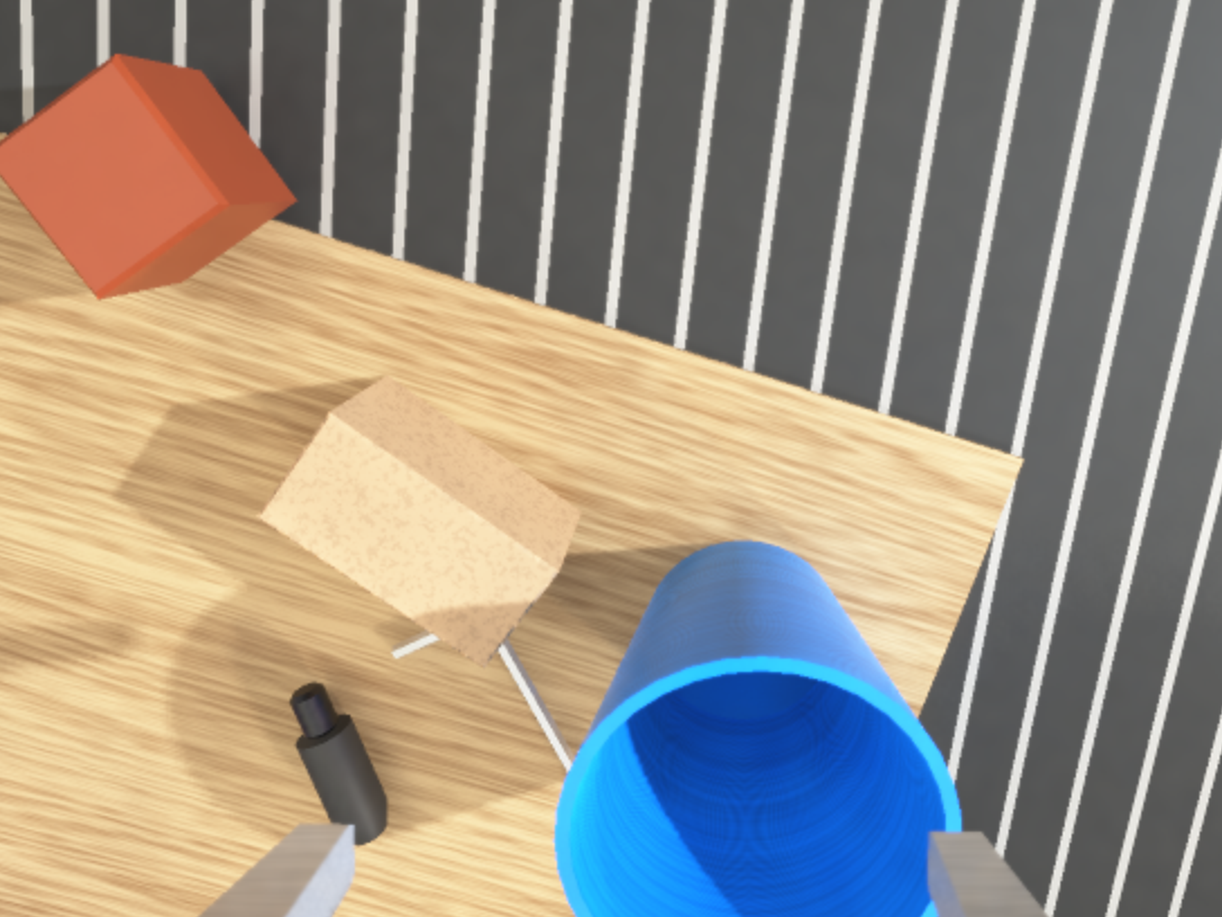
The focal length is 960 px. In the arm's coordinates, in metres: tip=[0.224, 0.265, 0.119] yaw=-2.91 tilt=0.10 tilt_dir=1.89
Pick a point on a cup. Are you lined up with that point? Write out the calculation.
Cup: pixel (751, 763)
Spot straight below the gripper: (674, 511)
Error right in the image ≈ 0.021 m
Error up in the image ≈ -0.066 m
Image right, in the arm's axes = (cos(yaw), sin(yaw)) = (cos(-2.91), sin(-2.91)) = (-0.973, -0.230)
Image up, in the arm's axes = (-sin(yaw), cos(yaw)) = (0.230, -0.973)
Move = error right × image right + error up × image up = 0.021 × (-0.973, -0.230) + (-0.066) × (0.230, -0.973) = (-0.036, 0.059) m
New position = tip + move = (0.224, 0.265) + (-0.036, 0.059) = (0.188, 0.324) m
Length of the move = √((-0.036)² + 0.059²) = 0.069 m
Lined up (within 0.02 m)? 0.069 ≥ 0.02, so no
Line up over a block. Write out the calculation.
Block: pixel (140, 176)
Spot straight below the gripper: (674, 511)
Error right in the image ≈ -0.118 m
Error up in the image ≈ 0.093 m
Image right, in the arm's axes = (cos(yaw), sin(yaw)) = (cos(-2.91), sin(-2.91)) = (-0.973, -0.230)
Image up, in the arm's axes = (-sin(yaw), cos(yaw)) = (0.230, -0.973)
Move = error right × image right + error up × image up = -0.118 × (-0.973, -0.230) + 0.093 × (0.230, -0.973) = (0.136, -0.063) m
New position = tip + move = (0.224, 0.265) + (0.136, -0.063) = (0.360, 0.202) m
Length of the move = √(0.136² + (-0.063)²) = 0.150 m
Lined up before moving (within 0.02 m)? 0.150 ≥ 0.02, so no
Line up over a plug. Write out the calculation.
Plug: pixel (338, 765)
Spot straight below the gripper: (674, 511)
Error right in the image ≈ -0.096 m
Error up in the image ≈ -0.071 m
Image right, in the arm's axes = (cos(yaw), sin(yaw)) = (cos(-2.91), sin(-2.91)) = (-0.973, -0.230)
Image up, in the arm's axes = (-sin(yaw), cos(yaw)) = (0.230, -0.973)
Move = error right × image right + error up × image up = -0.096 × (-0.973, -0.230) + (-0.071) × (0.230, -0.973) = (0.077, 0.091) m
New position = tip + move = (0.224, 0.265) + (0.077, 0.091) = (0.301, 0.356) m
Length of the move = √(0.077² + 0.091²) = 0.119 m
Lined up before moving (within 0.02 m)? 0.119 ≥ 0.02, so no
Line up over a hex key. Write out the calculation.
Hex key: pixel (520, 682)
Spot straight below the gripper: (674, 511)
Error right in the image ≈ -0.046 m
Error up in the image ≈ -0.051 m
Image right, in the arm's axes = (cos(yaw), sin(yaw)) = (cos(-2.91), sin(-2.91)) = (-0.973, -0.230)
Image up, in the arm's axes = (-sin(yaw), cos(yaw)) = (0.230, -0.973)
Move = error right × image right + error up × image up = -0.046 × (-0.973, -0.230) + (-0.051) × (0.230, -0.973) = (0.033, 0.060) m
New position = tip + move = (0.224, 0.265) + (0.033, 0.060) = (0.257, 0.325) m
Length of the move = √(0.033² + 0.060²) = 0.068 m
Lined up before moving (within 0.02 m)? 0.068 ≥ 0.02, so no
